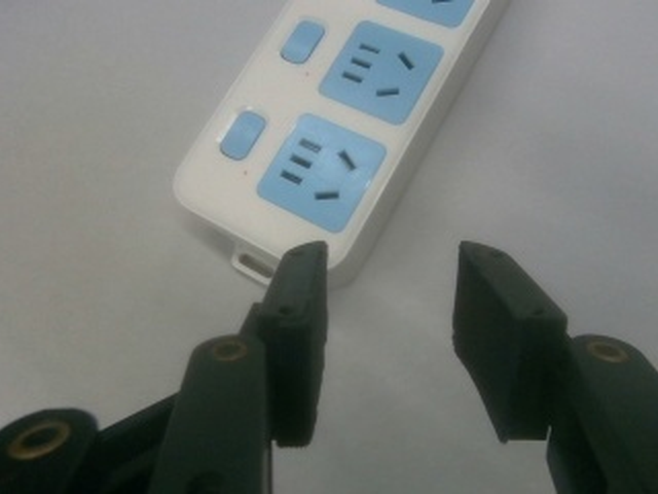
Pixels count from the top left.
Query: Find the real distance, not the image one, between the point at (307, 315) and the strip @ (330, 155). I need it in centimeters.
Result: approximately 8.8 cm
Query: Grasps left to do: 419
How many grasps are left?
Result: There are 419 grasps left.
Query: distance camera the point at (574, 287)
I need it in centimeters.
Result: approximately 15.1 cm
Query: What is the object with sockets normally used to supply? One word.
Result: Electricity
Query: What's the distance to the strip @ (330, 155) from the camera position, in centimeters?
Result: approximately 15.0 cm
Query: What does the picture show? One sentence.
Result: A white power strip with light blue sockets and switches lies on a pale surface, with dark gripper jaws in the foreground.
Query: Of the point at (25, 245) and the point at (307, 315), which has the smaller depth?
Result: the point at (307, 315)
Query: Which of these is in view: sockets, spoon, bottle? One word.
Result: Sockets
